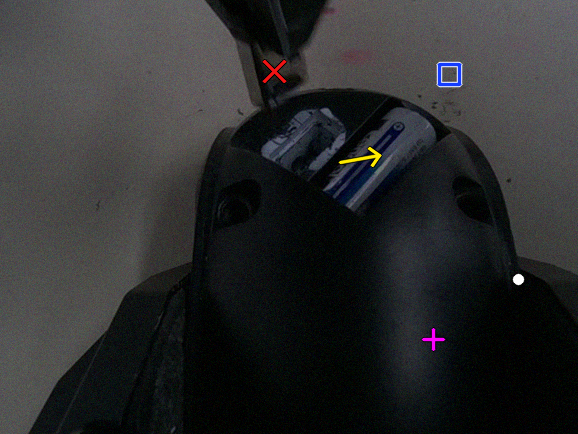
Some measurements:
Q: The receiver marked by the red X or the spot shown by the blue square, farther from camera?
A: the spot shown by the blue square
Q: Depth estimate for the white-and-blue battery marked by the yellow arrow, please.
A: 90 mm
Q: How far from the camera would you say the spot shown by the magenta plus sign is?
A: 75 mm
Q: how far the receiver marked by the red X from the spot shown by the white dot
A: 57 mm
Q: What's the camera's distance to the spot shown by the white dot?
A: 82 mm
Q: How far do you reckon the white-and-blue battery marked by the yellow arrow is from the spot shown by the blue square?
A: 57 mm
